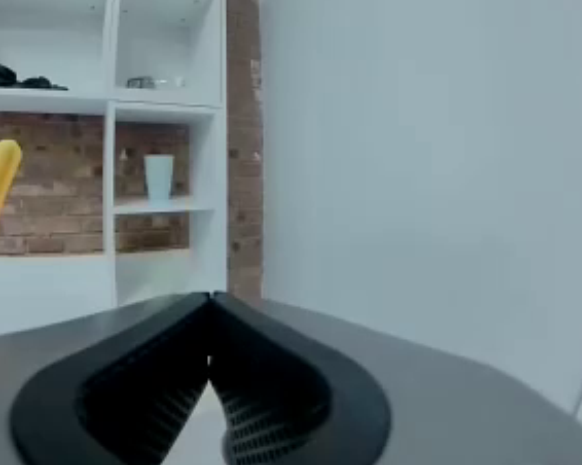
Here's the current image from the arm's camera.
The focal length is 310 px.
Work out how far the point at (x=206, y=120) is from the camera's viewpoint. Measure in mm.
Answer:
Close to 791 mm.
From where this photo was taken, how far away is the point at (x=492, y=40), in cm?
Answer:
About 50.3 cm.
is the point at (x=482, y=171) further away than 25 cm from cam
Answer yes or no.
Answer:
yes
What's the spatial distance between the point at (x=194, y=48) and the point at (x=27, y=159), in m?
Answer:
roughly 0.643 m
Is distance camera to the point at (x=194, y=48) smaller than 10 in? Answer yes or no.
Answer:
no
